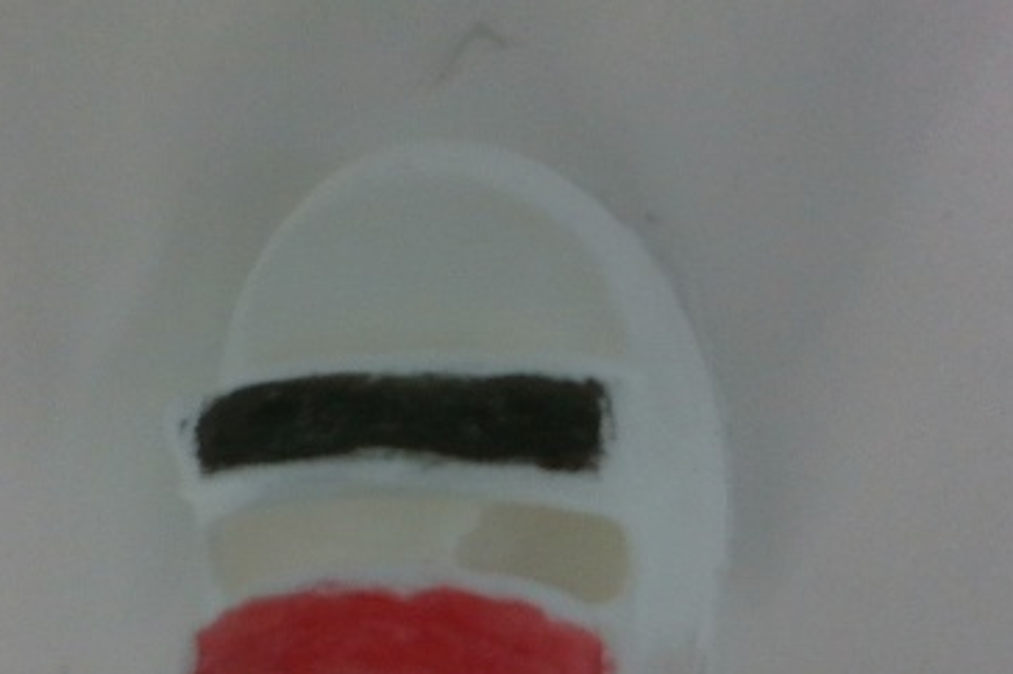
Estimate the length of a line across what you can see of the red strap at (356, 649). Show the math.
True size ≈ 4.5 cm
Opposite edges: (195, 643), (612, 661)
Apparent size = sqrt((612 - 195)^2 + (661 - 643)^2) = 417 px
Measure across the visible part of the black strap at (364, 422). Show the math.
True size ≈ 4.6 cm
Opposite edges: (195, 425), (607, 419)
Apparent size = sqrt((607 - 195)^2 + (425 - 419)^2) = 412 px
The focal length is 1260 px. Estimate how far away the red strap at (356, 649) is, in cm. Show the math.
Distance = focal length * true size / apparent size = 1260 * 4.5 / 417 = 13.6 cm
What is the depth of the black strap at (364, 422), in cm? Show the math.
Distance = focal length * true size / apparent size = 1260 * 4.6 / 412 = 14.1 cm
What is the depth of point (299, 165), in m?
0.166
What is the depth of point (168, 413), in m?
0.175
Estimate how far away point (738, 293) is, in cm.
15.0
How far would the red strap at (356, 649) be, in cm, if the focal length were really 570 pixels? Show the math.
Distance = focal length * true size / apparent size = 570 * 4.5 / 417 = 6.2 cm
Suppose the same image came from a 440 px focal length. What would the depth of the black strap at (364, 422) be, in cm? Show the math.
Distance = focal length * true size / apparent size = 440 * 4.6 / 412 = 4.9 cm
